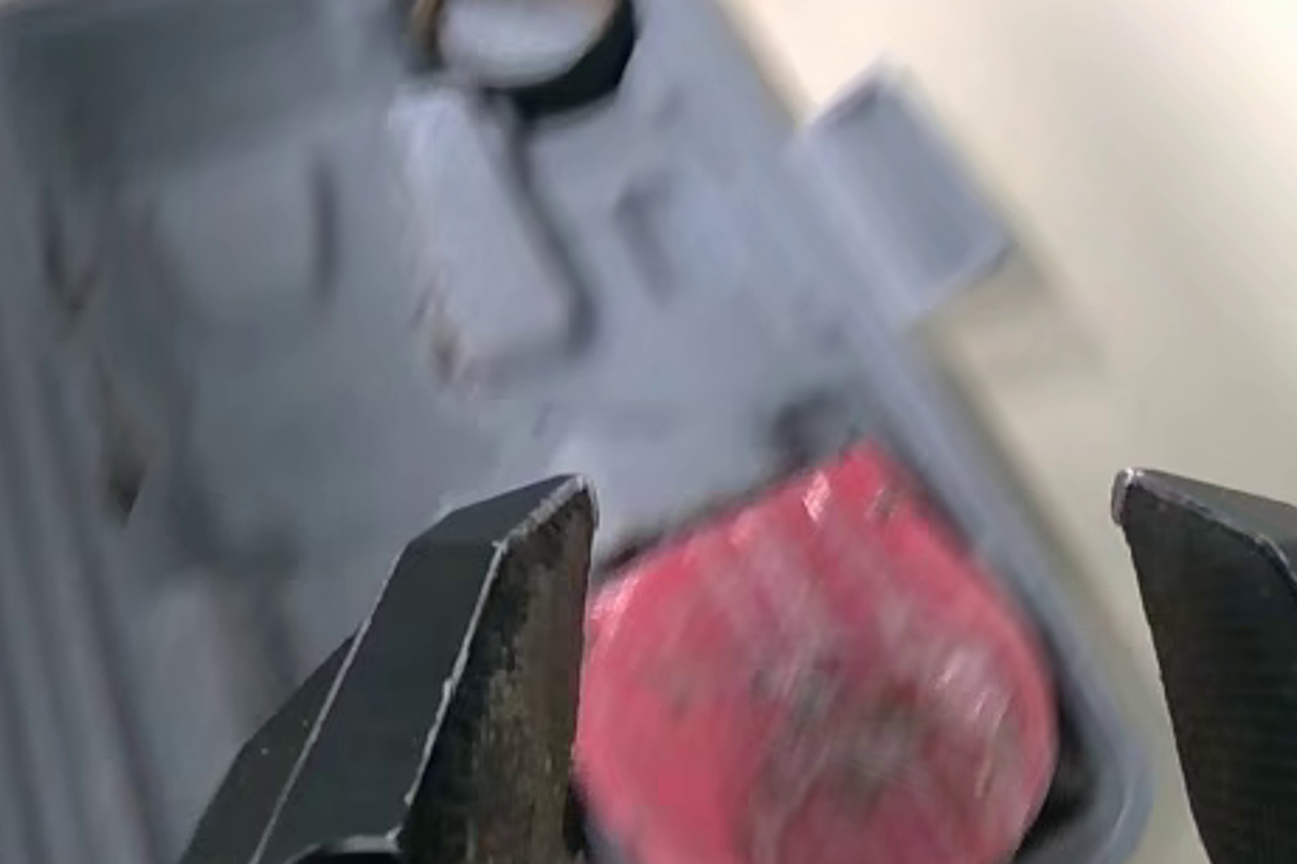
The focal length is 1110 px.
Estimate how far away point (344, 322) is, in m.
0.17
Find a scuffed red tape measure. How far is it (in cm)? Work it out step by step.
Pixel: (814, 755)
Edges: (627, 859), (998, 585)
Apparent size = sqrt((998 - 627)^2 + (859 - 585)^2) = 461 px
Physical size: about 6.0 cm
Distance from the camera = focal length * physical size / apparent size = 1110 * 6.0 / 461 = 14.4 cm
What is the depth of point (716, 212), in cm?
18.3
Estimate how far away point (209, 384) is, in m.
0.17
